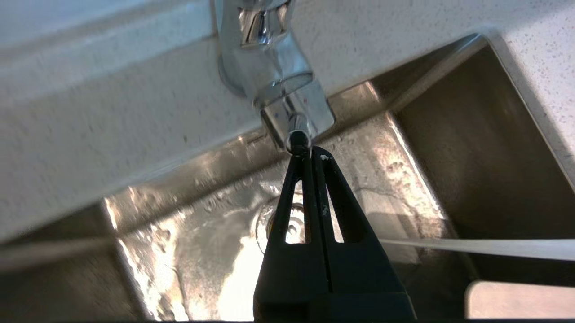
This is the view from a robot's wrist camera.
Q: what is distance between point <147, 162> and point <504, 139>
Answer in centimetres. A rough figure will do. Number only.
A: 38
Q: Which is closer: point <13, 273>, point <225, 175>?
A: point <13, 273>
Q: Say the depth of point <173, 242>. Answer in centimetres. A rough figure will do. Number only.
A: 40
Q: Which is more close to camera, point <68, 91> or point <493, 87>?
A: point <68, 91>
Q: Work out which of point <147, 162> and point <504, 139> is closer to the camera.
A: point <147, 162>
Q: Could you tell me how far apart point <173, 242> and point <68, 91> really are, in centimetres? A rough figure will do. Number only.
A: 25
